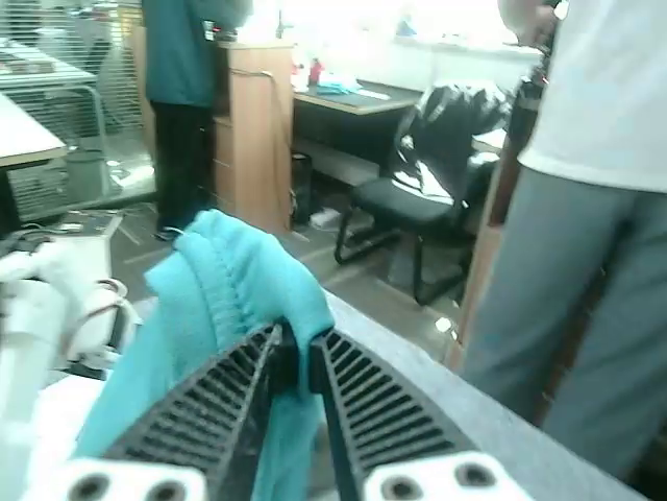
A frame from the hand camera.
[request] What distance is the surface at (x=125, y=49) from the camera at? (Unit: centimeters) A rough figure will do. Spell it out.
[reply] Two hundred fifty-four centimetres.
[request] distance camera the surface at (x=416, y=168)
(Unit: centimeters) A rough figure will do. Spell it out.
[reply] One hundred eighty-six centimetres.
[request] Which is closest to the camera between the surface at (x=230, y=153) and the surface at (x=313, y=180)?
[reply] The surface at (x=230, y=153).
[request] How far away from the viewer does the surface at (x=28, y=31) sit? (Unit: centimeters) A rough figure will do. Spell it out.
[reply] Two hundred twenty-three centimetres.
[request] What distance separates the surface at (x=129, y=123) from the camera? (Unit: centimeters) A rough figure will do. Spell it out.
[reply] Two hundred seventy-one centimetres.
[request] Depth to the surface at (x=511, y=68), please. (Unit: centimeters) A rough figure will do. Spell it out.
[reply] Two hundred seventeen centimetres.
